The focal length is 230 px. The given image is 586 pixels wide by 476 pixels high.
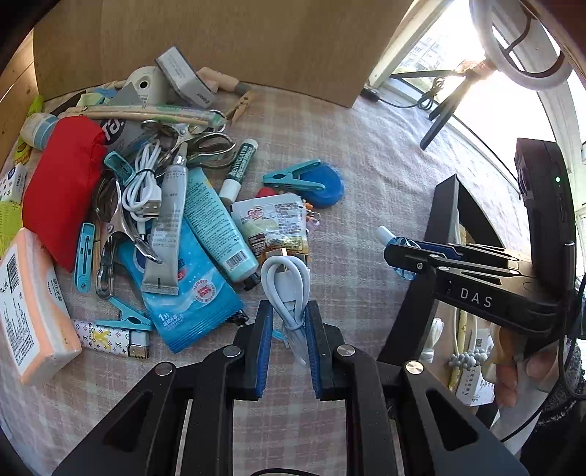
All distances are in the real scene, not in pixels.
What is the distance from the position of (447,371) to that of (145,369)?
1.065ft

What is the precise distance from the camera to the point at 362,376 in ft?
0.200

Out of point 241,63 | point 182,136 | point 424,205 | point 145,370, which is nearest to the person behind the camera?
point 145,370

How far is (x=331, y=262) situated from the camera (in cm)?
20.4

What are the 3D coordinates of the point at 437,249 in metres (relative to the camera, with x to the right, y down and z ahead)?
(0.119, 0.001, 0.153)

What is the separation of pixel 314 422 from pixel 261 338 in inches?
5.90

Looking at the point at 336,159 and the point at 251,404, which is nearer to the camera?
the point at 251,404

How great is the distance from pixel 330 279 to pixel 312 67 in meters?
0.250

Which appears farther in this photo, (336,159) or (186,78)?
(336,159)

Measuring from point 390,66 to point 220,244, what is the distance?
384 millimetres

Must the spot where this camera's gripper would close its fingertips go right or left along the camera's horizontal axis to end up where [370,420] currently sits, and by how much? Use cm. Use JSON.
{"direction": "right", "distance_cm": 2.2}

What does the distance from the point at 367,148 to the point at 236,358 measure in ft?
0.929

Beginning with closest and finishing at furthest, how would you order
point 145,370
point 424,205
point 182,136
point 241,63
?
1. point 145,370
2. point 182,136
3. point 241,63
4. point 424,205

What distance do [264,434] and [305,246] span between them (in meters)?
0.169

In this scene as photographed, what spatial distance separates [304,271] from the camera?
0.392ft

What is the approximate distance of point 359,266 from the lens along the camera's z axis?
0.212m

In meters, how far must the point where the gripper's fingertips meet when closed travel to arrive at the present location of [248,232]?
0.069

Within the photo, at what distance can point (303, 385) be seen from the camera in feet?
0.550

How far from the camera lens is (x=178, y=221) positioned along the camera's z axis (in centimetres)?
14.9

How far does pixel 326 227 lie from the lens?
0.696 feet

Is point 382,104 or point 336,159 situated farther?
point 382,104

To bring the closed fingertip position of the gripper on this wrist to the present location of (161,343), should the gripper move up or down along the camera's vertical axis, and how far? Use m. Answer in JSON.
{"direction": "down", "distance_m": 0.040}

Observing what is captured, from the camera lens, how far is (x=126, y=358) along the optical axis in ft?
0.427

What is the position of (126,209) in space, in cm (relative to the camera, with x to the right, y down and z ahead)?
(-12.1, -2.8, 13.4)

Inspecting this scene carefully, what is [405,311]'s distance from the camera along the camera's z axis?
20.0 cm

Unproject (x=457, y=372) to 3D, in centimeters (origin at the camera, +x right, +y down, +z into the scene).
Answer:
(21.4, 15.9, 19.2)

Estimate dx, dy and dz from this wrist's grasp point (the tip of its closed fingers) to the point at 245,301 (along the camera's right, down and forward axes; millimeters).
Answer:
(-33, 7, 38)
